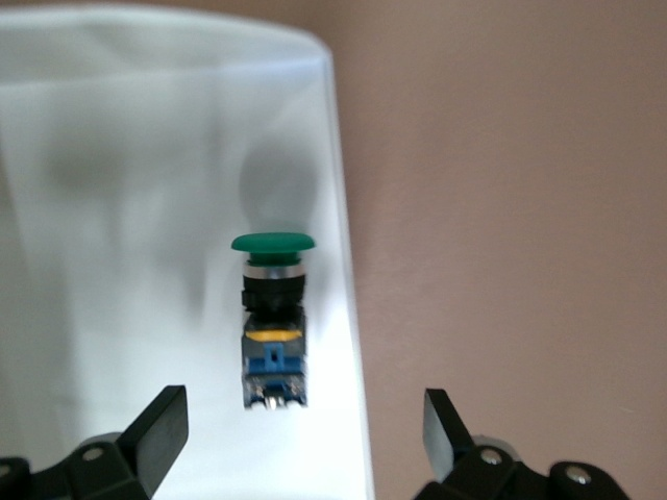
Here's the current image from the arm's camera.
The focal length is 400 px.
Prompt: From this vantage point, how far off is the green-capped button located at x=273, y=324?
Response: Around 7.1in.

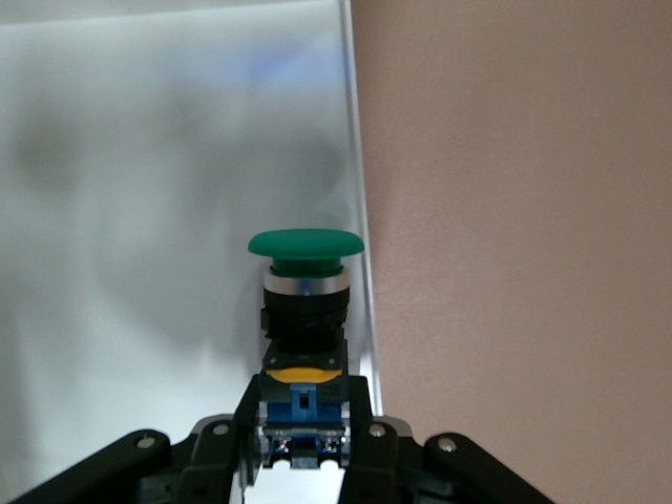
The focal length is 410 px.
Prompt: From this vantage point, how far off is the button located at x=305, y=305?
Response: Around 4.9in.

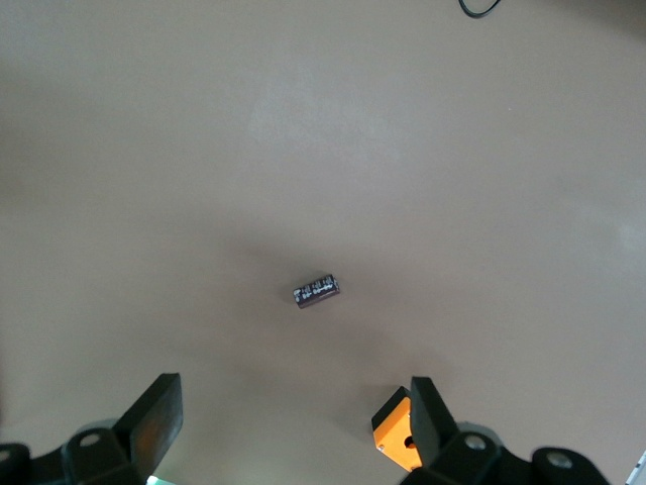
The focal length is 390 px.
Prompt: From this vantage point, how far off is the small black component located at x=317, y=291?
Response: Around 21.7in.

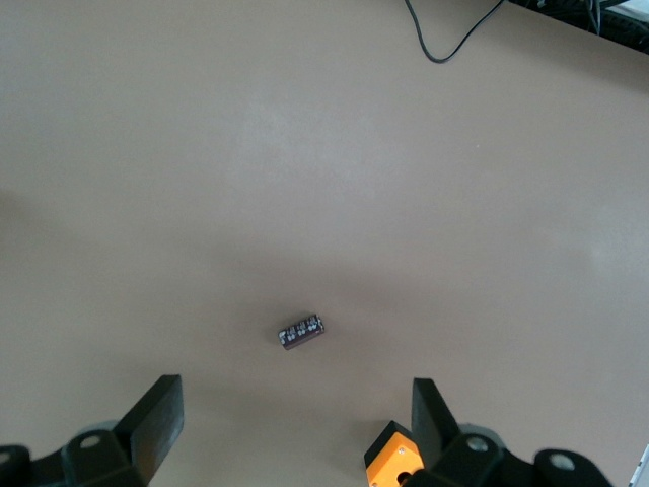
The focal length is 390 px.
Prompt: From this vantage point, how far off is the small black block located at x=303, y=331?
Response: Around 22.0in.

